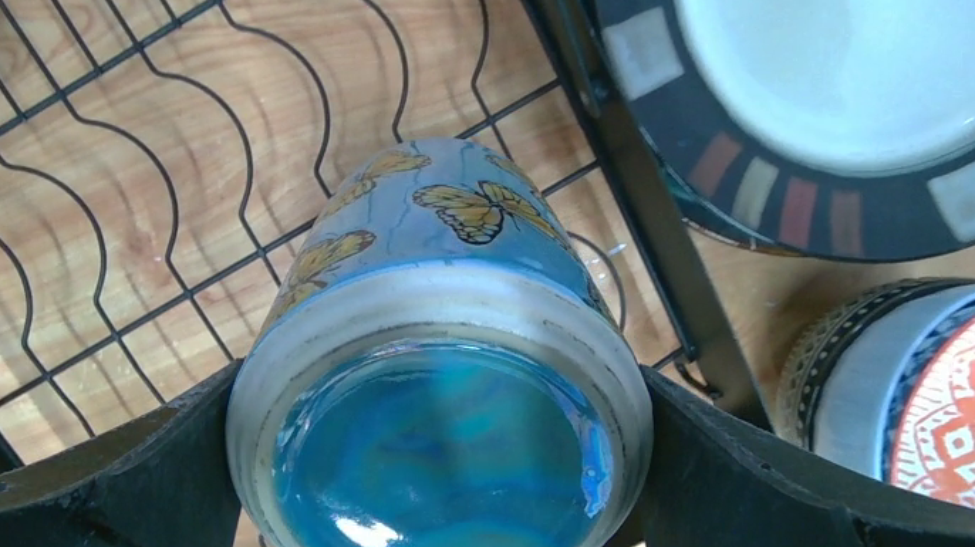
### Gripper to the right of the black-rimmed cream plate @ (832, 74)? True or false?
false

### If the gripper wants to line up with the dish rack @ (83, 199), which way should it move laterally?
left

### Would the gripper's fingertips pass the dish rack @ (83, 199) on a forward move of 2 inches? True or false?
false

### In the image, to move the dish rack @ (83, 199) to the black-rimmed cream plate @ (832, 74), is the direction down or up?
up

